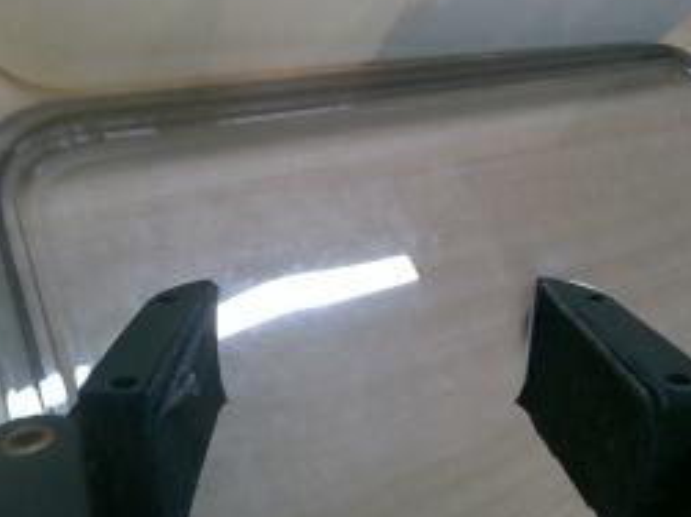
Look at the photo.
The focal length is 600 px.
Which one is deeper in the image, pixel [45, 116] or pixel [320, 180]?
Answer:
pixel [320, 180]
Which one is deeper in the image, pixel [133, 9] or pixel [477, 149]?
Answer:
pixel [477, 149]
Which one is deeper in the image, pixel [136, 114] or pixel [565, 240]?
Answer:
pixel [565, 240]
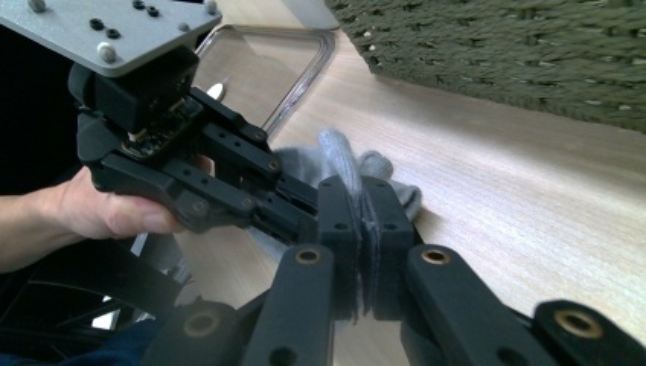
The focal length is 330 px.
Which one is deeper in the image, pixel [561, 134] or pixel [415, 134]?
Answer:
pixel [415, 134]
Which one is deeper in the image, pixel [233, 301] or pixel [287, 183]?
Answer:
pixel [233, 301]
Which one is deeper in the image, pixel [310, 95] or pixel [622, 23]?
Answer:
pixel [310, 95]
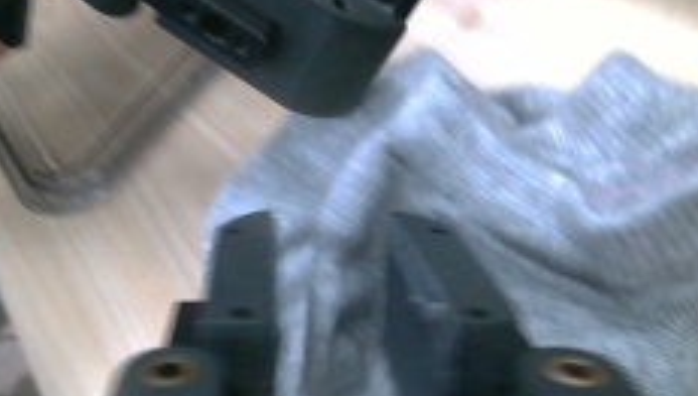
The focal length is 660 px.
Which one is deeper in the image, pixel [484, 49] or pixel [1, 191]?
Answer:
pixel [1, 191]
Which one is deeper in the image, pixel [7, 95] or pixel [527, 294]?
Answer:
pixel [7, 95]
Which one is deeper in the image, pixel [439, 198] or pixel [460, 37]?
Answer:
pixel [460, 37]
